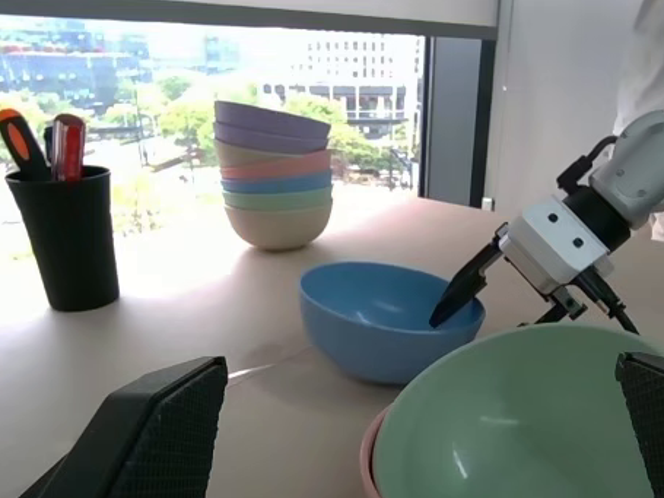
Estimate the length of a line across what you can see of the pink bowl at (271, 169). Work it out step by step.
Physical size ≈ 11.8 cm
Opposite edges: (222, 178), (330, 160)
Apparent size = sqrt((330 - 222)^2 + (178 - 160)^2) = 109 px
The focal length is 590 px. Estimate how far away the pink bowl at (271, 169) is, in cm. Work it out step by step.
Depth = focal length * physical size / apparent size = 590 * 11.8 / 109 = 63.9 cm
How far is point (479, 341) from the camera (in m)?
0.29
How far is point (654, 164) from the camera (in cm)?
32.9
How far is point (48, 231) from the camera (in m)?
0.48
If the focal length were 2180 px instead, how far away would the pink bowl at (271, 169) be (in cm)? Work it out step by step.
Depth = focal length * physical size / apparent size = 2180 * 11.8 / 109 = 236.0 cm
